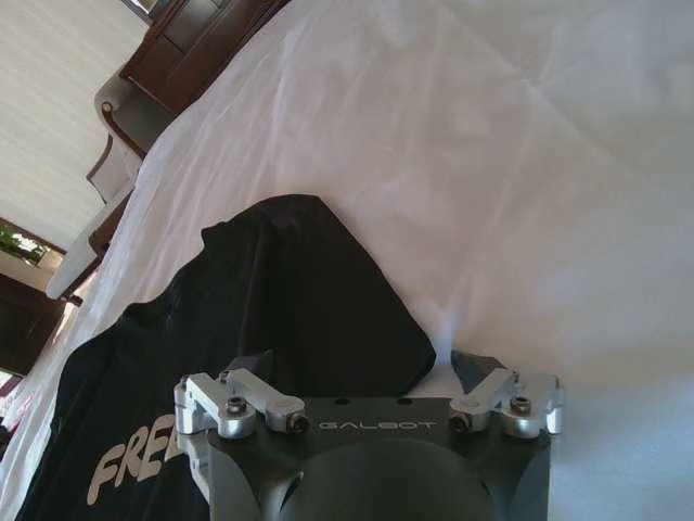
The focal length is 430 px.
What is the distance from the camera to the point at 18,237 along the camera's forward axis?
15.138ft

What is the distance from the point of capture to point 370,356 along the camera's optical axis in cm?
24.7

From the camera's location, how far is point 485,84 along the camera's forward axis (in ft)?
1.046

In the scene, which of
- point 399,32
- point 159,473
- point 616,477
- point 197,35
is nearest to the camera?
point 616,477

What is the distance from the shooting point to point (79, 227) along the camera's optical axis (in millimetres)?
3967

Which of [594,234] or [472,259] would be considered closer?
[594,234]

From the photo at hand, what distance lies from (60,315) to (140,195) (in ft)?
14.615

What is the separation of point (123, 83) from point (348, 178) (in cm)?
288.8

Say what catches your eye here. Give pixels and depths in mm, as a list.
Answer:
- sleeve [326, 294]: 306 mm

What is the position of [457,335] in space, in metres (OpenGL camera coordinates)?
(0.060, -0.037, -0.220)

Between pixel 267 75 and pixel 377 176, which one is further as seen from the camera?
pixel 267 75

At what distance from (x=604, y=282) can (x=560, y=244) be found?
0.105ft

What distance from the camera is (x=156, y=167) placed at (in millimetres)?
1095

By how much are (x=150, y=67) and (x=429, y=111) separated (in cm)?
286.0

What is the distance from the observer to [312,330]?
29.2 centimetres

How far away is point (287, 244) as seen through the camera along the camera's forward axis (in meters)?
0.381

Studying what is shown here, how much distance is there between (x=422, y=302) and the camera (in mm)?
250

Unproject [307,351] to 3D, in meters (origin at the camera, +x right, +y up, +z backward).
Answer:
(-0.023, -0.058, -0.283)
